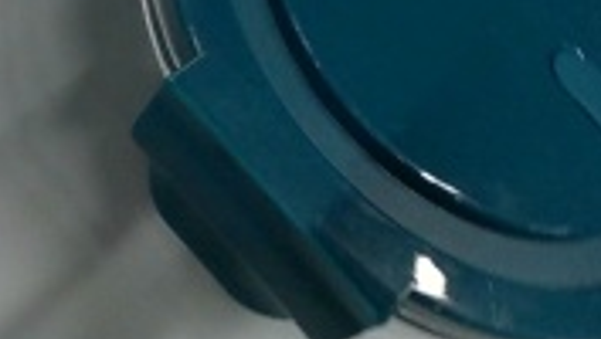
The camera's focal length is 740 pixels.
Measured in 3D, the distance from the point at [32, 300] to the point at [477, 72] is 10.2 centimeters.
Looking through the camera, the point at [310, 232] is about 11.3 centimeters away.
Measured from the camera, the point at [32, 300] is 15.7 centimeters away.
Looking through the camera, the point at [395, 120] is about 12.8 centimeters away.
